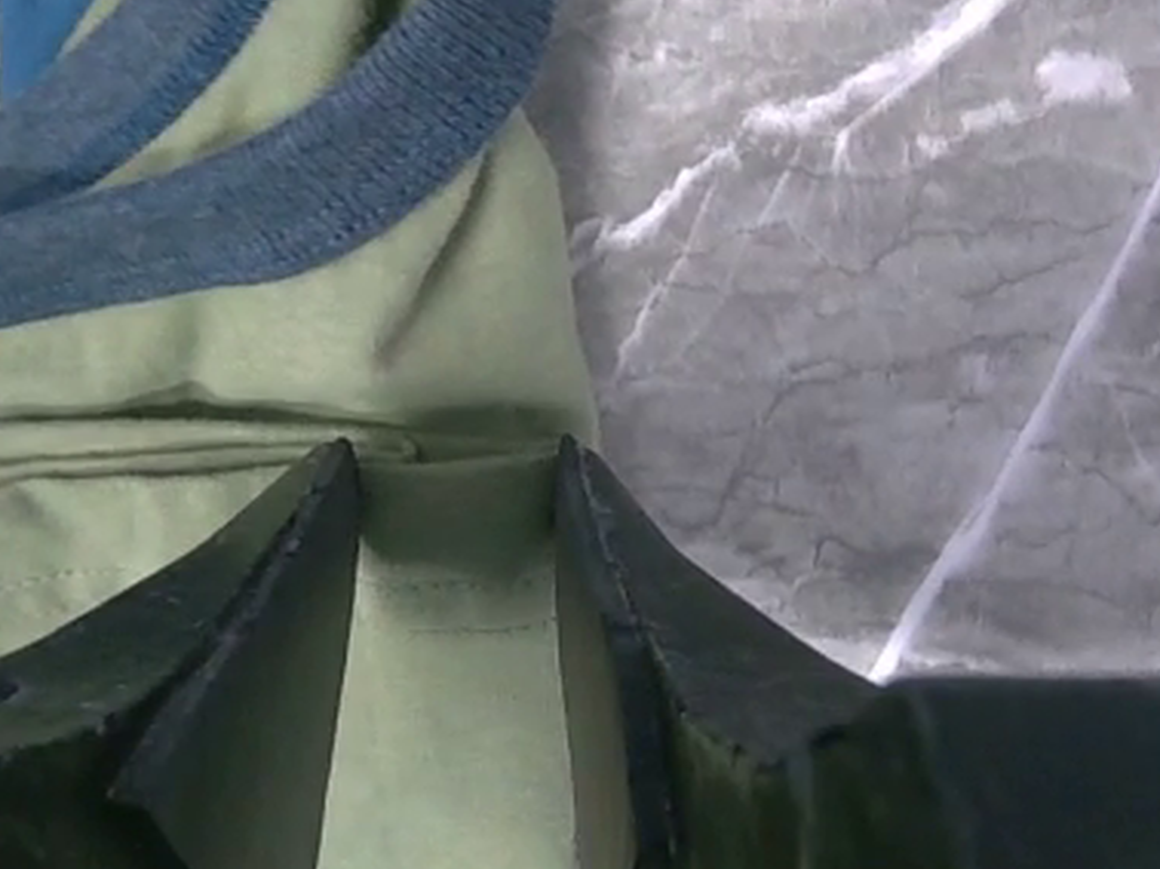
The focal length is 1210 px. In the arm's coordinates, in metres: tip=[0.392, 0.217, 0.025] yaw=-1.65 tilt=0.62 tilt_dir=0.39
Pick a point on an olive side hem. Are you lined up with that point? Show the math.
Olive side hem: at (471, 511)
Going straight down, the gripper lands at: (450, 475)
Error right in the picture ≈ 0.004 m
Error up in the picture ≈ -0.003 m
Picture right, in the arm's axes = (cos(yaw), sin(yaw)) = (cos(-1.65), sin(-1.65)) = (-0.079, -0.997)
Picture up, in the arm's axes = (-sin(yaw), cos(yaw)) = (0.997, -0.079)
Move = error right * picture right + error up * picture up = 0.004 * (-0.079, -0.997) + (-0.003) * (0.997, -0.079) = (-0.003, -0.004) m
Goal = tip + move = (0.392, 0.217) + (-0.003, -0.004) = (0.389, 0.213) m
Distance to move = sqrt((-0.003)^2 + (-0.004)^2) = 0.005 m
Lined up (within 0.02 m)? 0.005 < 0.02, so yes
